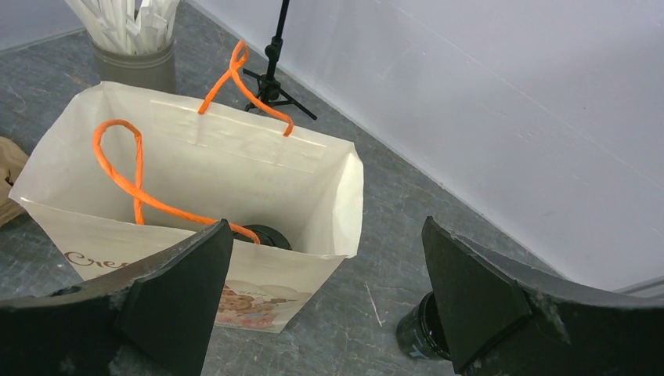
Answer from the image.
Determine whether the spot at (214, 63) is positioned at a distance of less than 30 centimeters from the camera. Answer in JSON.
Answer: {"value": false}
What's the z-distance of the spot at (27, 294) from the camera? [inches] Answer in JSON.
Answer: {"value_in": 15.4}
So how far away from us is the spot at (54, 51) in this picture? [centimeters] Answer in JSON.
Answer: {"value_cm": 59.4}
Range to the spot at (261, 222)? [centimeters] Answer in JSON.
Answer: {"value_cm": 42.4}
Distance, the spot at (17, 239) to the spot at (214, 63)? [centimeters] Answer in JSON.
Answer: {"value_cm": 45.5}
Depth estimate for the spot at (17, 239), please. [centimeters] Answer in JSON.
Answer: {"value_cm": 41.9}
